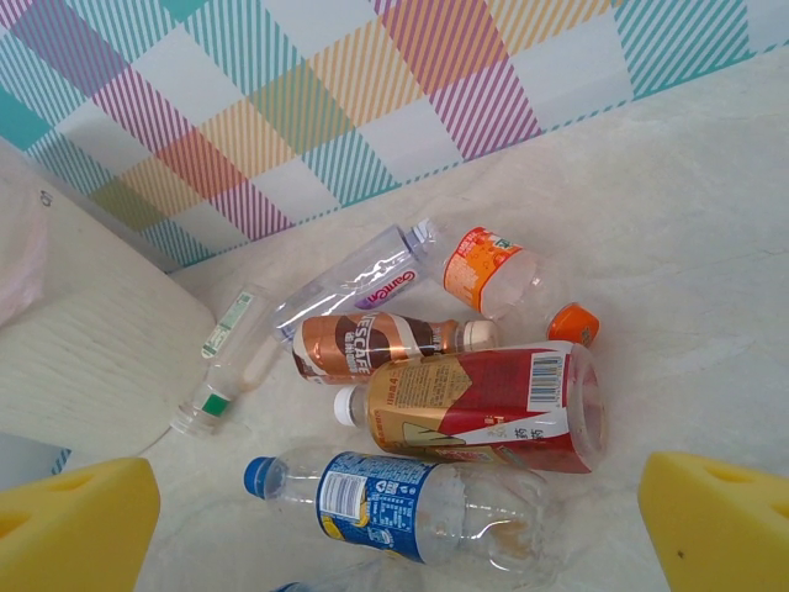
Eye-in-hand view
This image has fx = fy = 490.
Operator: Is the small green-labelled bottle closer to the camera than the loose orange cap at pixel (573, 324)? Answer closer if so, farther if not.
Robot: farther
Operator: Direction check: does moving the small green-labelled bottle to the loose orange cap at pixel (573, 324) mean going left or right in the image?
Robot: right
